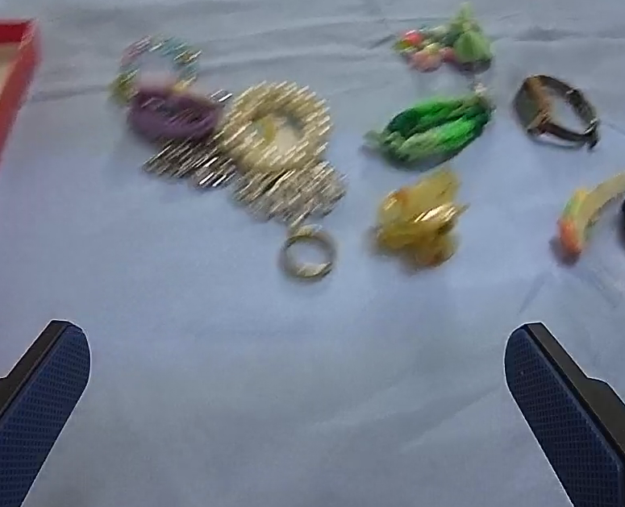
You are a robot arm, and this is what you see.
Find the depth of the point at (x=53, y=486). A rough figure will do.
about 6 inches
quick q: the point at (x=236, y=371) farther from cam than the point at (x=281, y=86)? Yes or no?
no
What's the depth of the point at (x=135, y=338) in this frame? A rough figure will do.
about 7 inches
